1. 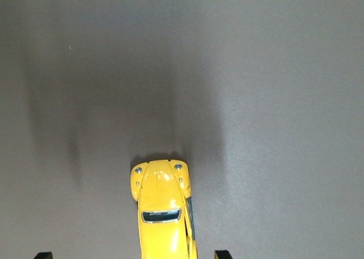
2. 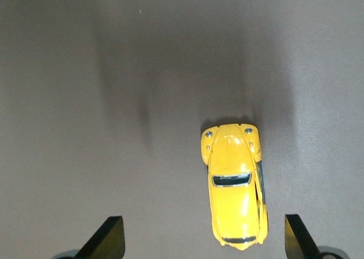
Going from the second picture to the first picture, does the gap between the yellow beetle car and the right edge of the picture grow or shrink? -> Grow.
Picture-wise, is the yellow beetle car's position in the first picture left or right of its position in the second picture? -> Left.
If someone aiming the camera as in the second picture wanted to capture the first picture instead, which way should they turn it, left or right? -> Right.
